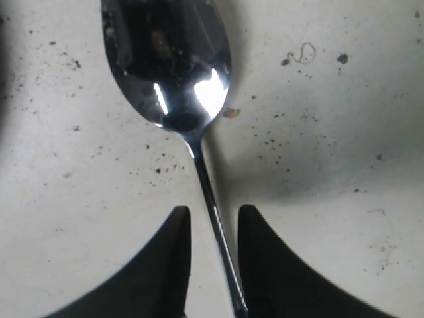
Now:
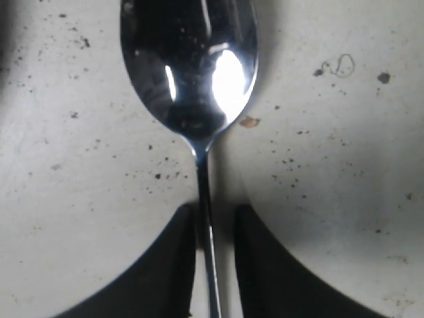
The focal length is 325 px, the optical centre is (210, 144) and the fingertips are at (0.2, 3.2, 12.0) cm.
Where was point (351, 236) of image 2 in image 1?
[334, 198]
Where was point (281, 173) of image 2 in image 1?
[266, 153]
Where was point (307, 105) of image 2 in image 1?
[279, 91]
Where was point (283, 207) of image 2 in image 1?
[272, 182]
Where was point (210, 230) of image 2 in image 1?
[215, 209]
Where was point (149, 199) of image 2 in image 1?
[153, 191]
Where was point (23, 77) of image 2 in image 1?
[26, 102]
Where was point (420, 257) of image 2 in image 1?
[396, 207]
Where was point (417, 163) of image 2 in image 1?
[382, 128]
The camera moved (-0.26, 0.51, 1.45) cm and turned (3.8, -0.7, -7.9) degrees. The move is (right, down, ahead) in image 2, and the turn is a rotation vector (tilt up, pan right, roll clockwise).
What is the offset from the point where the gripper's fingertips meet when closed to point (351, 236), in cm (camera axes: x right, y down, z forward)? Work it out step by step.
In image 1: (334, 198)
Lens distortion: small
Corrected for the turn = (334, 198) rotated by (-3.8, 0.7, 7.9) degrees = (330, 238)
Parallax in x = 330 - 351 = -21 px
Pixels from centre = 330 - 210 = 120 px
Depth = (focal length * move right - pixels from centre * move ahead) / parallax = (325 * (-0.26) - 120 * 1.45) / (-21) = (-84.5 - 174) / (-21) = -258.5 / (-21) = 12.3 cm
Right of the camera = (x - centre x) * depth / focal length = (351 - 210) * 12.3 / 325 = 5.3 cm
Down from the camera = (y - centre y) * depth / focal length = (236 - 144) * 12.3 / 325 = 3.5 cm
From the fingertips = (right, down, depth) - fingertips = (5.3, 3.5, 12.3) - (0.2, 3.2, 12.0) = (5.1, 0.3, 0.3) cm
Between the fingers? no
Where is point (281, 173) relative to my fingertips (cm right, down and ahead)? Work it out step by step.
In image 1: (266, 153)
Lens distortion: small
Corrected for the turn = (266, 153) rotated by (-3.8, 0.7, 7.9) degrees = (267, 183)
Parallax in x = 267 - 281 = -14 px
Pixels from centre = 267 - 210 = 57 px
Depth = (focal length * move right - pixels from centre * move ahead) / parallax = (325 * (-0.26) - 57 * 1.45) / (-14) = (-84.5 - 82.65) / (-14) = -167.15 / (-14) = 11.9 cm
Right of the camera = (x - centre x) * depth / focal length = (281 - 210) * 11.9 / 325 = 2.6 cm
Down from the camera = (y - centre y) * depth / focal length = (173 - 144) * 11.9 / 325 = 1.1 cm
From the fingertips = (right, down, depth) - fingertips = (2.6, 1.1, 11.9) - (0.2, 3.2, 12.0) = (2.4, -2.1, -0.1) cm
Between the fingers? no
